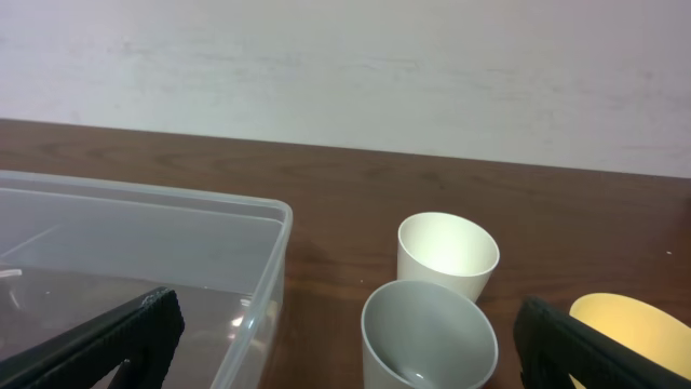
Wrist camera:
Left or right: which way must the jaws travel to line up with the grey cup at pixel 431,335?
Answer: right
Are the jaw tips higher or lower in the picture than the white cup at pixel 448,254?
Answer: lower
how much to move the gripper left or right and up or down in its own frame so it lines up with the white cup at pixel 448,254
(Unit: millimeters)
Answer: 91 right, 104 down
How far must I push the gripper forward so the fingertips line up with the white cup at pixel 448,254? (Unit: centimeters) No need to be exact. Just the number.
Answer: 18
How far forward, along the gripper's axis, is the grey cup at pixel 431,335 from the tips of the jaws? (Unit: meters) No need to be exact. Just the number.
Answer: 0.11
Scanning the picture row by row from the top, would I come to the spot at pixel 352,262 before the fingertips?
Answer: yes
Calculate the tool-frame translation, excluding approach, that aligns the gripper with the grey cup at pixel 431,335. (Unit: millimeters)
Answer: 61 right, 118 down
